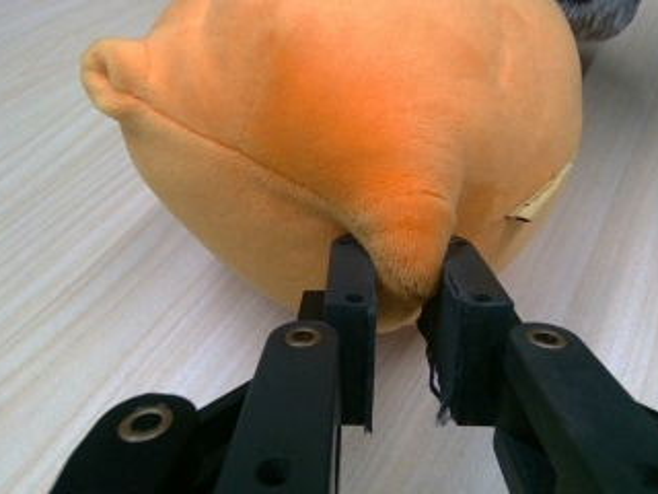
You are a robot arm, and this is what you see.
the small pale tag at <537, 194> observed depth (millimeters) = 114
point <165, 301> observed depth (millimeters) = 174
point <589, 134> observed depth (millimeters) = 204
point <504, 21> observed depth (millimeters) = 116
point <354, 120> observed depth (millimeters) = 89
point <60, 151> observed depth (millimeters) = 234
